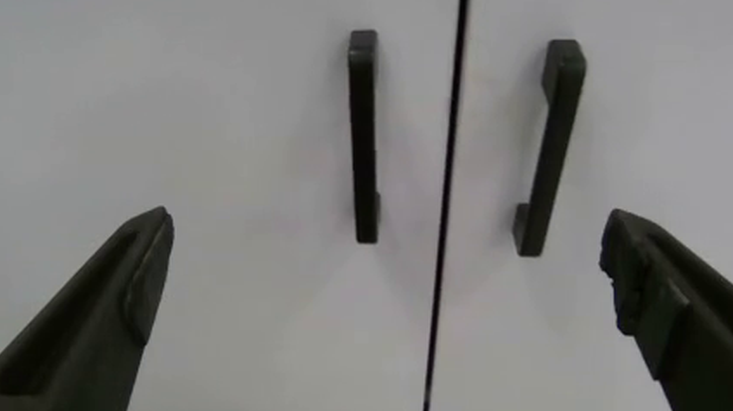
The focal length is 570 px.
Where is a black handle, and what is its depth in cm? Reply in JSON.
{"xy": [564, 69], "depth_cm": 21.5}
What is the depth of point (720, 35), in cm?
21.8
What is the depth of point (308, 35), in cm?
24.0
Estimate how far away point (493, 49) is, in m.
0.23
